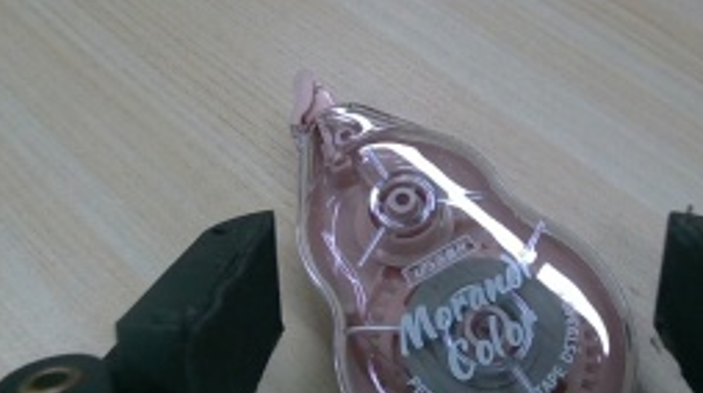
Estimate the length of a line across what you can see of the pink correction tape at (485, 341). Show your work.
Actual size: about 3.8 cm
Edge pixels: (341, 380), (510, 201)
Size in pixels = sqrt((510 - 341)^2 + (380 - 201)^2) = 246 px
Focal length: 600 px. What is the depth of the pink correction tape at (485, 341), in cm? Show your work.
Depth = focal length * actual size / size in pixels = 600 * 3.8 / 246 = 9.3 cm
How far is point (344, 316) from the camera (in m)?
0.091
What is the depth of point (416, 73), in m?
0.146
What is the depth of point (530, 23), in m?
0.154
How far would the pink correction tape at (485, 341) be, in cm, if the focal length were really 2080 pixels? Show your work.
Depth = focal length * actual size / size in pixels = 2080 * 3.8 / 246 = 32.1 cm
